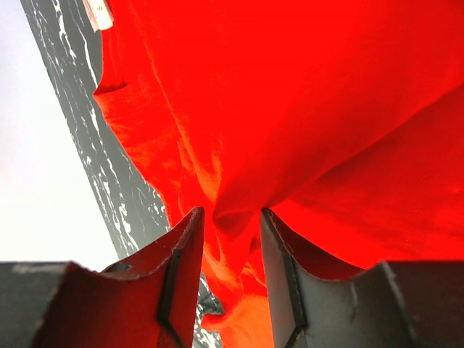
- the red cloth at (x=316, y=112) side relative to gripper (left/right): Right.
- end effector to the red cloth axial: 1.4 cm.
- camera-to-white label distance: 18.5 cm.
- lateral gap from the jaws to the white label: 9.0 cm left.
